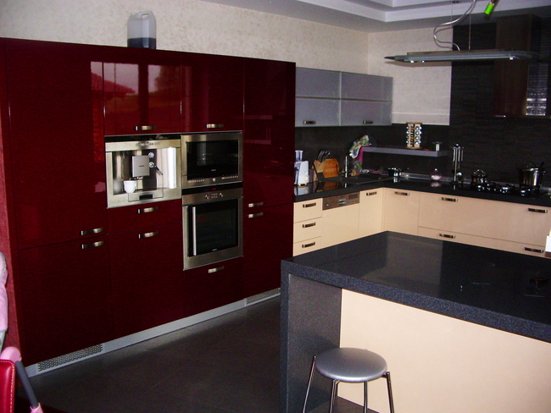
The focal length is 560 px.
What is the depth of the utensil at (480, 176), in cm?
563.8
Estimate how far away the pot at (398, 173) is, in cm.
638.0
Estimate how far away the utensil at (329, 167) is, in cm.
613.9
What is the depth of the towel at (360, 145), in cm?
638.0
